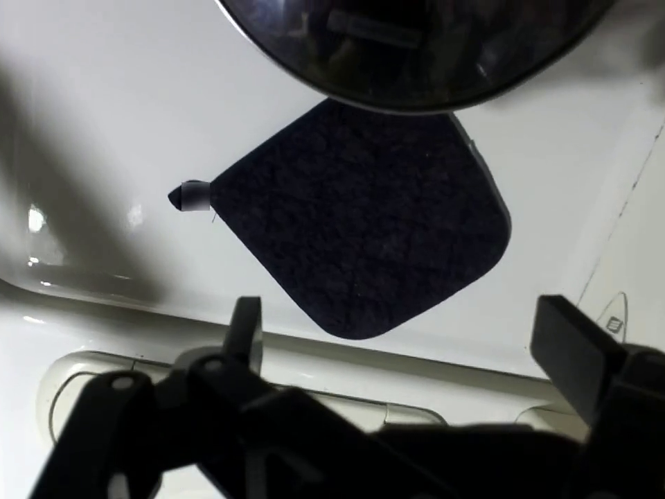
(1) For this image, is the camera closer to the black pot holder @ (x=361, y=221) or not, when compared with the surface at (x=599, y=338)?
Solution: No.
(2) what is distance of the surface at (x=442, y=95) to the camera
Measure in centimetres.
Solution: Roughly 21.3 cm.
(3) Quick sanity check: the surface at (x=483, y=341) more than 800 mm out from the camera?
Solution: No.
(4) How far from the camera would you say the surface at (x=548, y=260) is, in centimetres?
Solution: Its depth is about 38.8 cm.
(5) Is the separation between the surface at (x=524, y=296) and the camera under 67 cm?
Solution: Yes.
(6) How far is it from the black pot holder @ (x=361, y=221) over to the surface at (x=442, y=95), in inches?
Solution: 5.9 in
